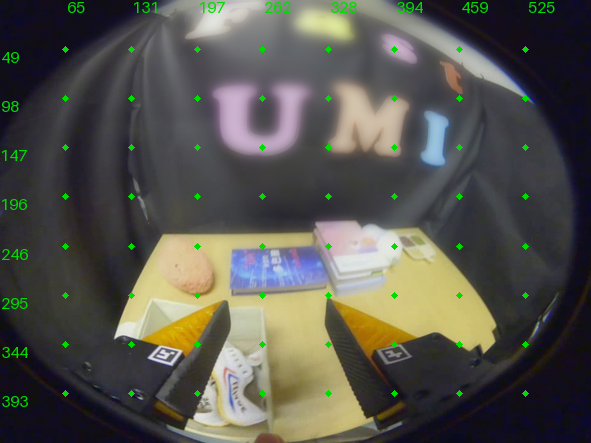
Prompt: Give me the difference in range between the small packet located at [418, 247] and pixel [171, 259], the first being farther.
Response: By about 10.8 inches.

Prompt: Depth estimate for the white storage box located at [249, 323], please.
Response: About 11.6 inches from the camera.

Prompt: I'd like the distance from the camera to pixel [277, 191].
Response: The depth is 29.5 inches.

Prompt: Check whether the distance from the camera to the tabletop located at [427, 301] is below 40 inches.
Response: yes

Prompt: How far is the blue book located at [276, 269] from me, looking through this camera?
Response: Maybe 20.3 inches.

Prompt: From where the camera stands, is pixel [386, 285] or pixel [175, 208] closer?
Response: Pixel [386, 285] sits closer.

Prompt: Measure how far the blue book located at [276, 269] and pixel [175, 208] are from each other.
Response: Straight line: 20.3 inches.

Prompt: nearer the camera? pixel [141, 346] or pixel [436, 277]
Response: Pretty sure it's pixel [141, 346].

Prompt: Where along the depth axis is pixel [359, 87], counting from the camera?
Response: Roughly 21.9 inches from the viewpoint.

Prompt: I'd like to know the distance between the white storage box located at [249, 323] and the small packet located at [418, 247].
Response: 28.2 inches or so.

